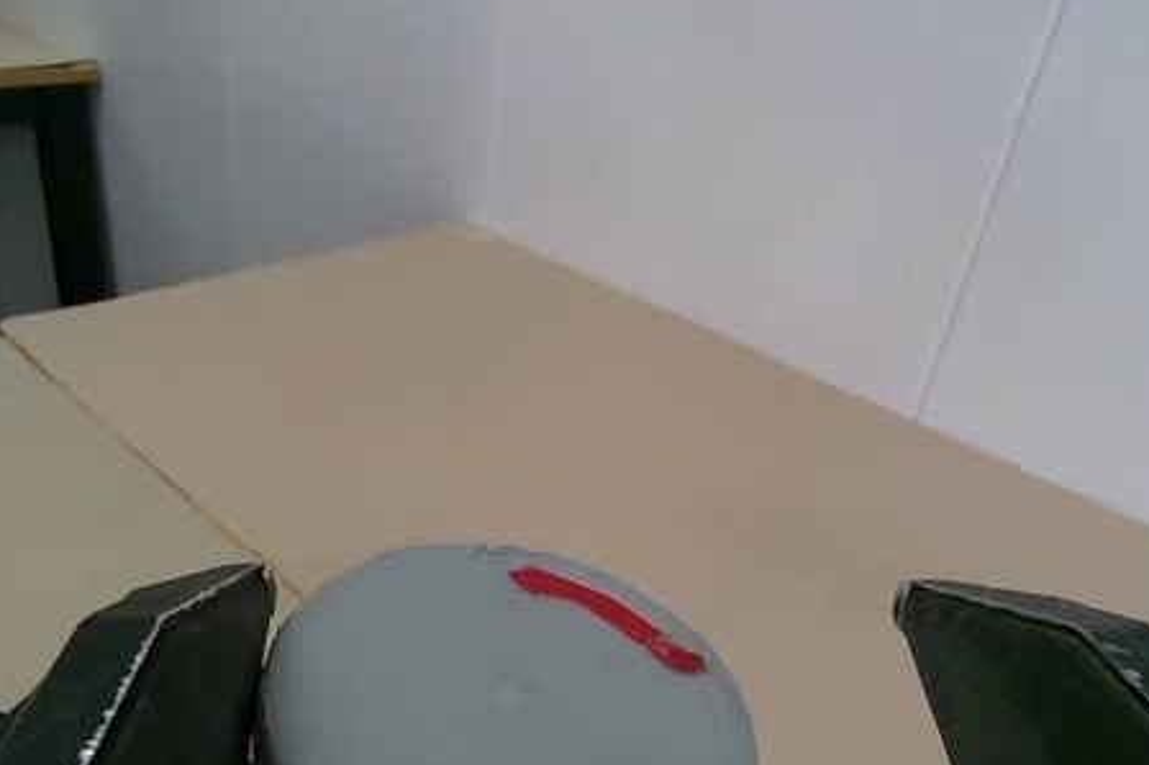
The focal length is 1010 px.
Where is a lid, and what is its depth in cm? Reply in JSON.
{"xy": [509, 753], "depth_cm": 7.8}
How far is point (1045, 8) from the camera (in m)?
0.551
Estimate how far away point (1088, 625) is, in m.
0.075
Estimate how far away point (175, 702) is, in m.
0.070
